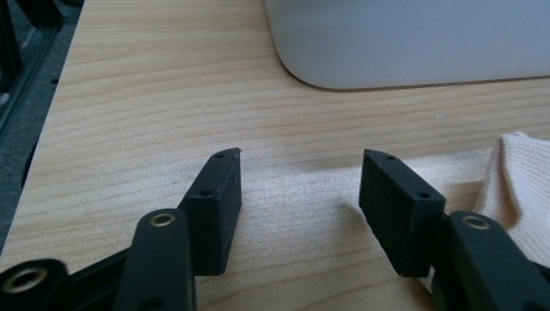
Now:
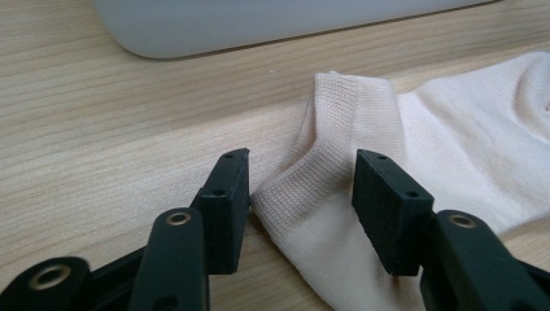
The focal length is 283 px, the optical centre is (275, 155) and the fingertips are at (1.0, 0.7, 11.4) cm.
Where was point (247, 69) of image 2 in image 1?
[412, 111]
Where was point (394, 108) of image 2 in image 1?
out of view
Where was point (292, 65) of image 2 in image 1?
[460, 113]
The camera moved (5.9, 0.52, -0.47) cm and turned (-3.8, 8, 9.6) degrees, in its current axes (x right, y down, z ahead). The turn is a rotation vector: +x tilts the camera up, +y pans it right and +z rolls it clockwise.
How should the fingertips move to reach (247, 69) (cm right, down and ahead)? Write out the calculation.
Same point in image 1: (412, 111)
Lens distortion: small
Corrected for the turn = (412, 111) rotated by (3.8, -8, -9.6) degrees = (358, 76)
Disparity in x = 358 − 247 = 111 px
Pixels from centre = 358 − 275 = 83 px
Depth = (focal length × move right − pixels from centre × move ahead) / disparity = (283 × 5.9 − 83 × (-0.47)) / 111 = (1669.7 − (-39.01)) / 111 = 1708.71 / 111 = 15.4 cm
Right of the camera = (x − centre x) × depth / focal length = (247 − 275) × 15.4 / 283 = -1.5 cm
Down from the camera = (y − centre y) × depth / focal length = (69 − 155) × 15.4 / 283 = -4.7 cm
From the fingertips = (right, down, depth) − fingertips = (-1.5, -4.7, 15.4) − (1.0, 0.7, 11.4) = (-2.5, -5.4, 4.0) cm
Is that point where the fingertips would close? no
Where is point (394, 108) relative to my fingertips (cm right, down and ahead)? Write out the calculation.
Same point in image 1: out of view, so can't triangulate
Estimated depth ≈ 11.8 cm
Right of the camera = (x − centre x) × depth / focal length = (394 − 275) × 11.8 / 283 = 5.0 cm
Down from the camera = (y − centre y) × depth / focal length = (108 − 155) × 11.8 / 283 = -2.0 cm
From the fingertips = (right, down, depth) − fingertips = (5.0, -2.0, 11.8) − (1.0, 0.7, 11.4) = (4.0, -2.7, 0.4) cm
Is that point where the fingertips would close? no
